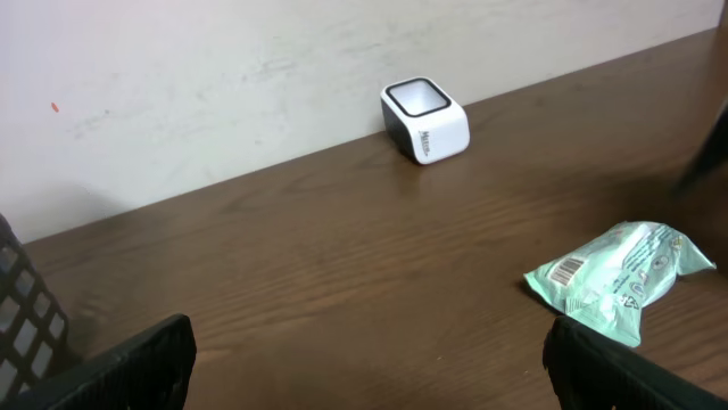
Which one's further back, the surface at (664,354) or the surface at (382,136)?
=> surface at (382,136)
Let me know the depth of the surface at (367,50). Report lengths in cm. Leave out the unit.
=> 56.0
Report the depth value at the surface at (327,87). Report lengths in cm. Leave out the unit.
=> 56.4
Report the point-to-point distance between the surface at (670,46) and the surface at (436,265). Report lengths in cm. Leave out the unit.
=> 78.9
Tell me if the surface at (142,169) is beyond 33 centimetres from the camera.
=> yes
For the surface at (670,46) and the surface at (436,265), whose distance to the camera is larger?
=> surface at (670,46)
